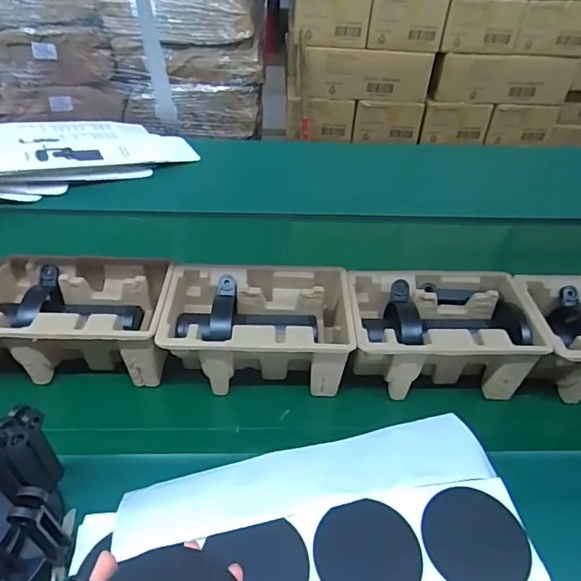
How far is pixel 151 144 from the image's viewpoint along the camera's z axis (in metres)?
1.090

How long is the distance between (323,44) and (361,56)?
0.150 metres

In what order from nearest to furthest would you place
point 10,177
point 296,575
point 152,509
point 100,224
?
1. point 296,575
2. point 152,509
3. point 10,177
4. point 100,224

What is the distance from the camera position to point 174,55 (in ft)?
5.640

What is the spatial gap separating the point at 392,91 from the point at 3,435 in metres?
1.753

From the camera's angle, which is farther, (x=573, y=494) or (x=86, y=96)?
(x=86, y=96)

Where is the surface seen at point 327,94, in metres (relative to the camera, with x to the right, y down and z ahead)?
(0.137, -0.726, 1.742)

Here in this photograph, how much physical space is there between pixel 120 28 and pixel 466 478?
6.047 ft

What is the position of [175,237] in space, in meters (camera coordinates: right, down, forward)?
(-0.293, -0.135, 1.199)

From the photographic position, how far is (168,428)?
0.614 metres

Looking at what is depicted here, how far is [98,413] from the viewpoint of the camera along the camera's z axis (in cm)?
61.6

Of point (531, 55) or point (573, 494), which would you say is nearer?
point (573, 494)

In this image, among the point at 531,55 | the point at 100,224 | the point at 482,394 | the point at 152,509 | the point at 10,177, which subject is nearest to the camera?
the point at 152,509

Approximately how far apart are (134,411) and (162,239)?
63.4cm

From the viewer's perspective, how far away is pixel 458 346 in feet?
1.752

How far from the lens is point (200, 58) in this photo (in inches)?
68.05

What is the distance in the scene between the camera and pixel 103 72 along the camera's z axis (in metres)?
1.772

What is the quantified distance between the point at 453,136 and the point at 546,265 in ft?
2.893

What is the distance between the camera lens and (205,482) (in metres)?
0.490

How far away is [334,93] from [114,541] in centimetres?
166.9

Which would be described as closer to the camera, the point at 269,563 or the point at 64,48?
the point at 269,563

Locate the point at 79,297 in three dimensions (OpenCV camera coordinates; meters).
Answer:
(-0.271, 0.009, 0.602)

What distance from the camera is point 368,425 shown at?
589 mm
